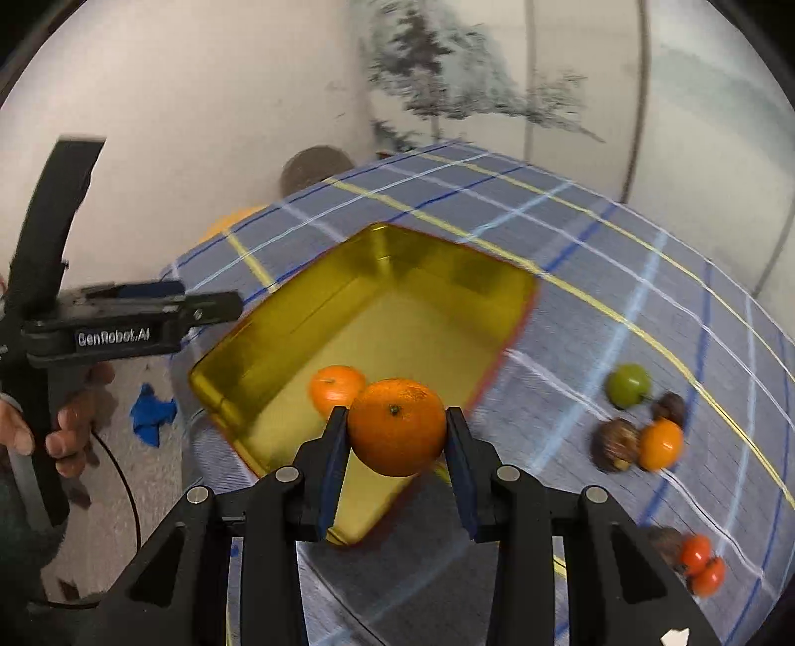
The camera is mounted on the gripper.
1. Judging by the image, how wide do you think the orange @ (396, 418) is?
3.5 cm
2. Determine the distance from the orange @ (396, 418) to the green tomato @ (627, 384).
18.5 cm
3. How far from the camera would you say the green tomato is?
17.4 cm
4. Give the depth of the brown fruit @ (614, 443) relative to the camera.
15.3 cm
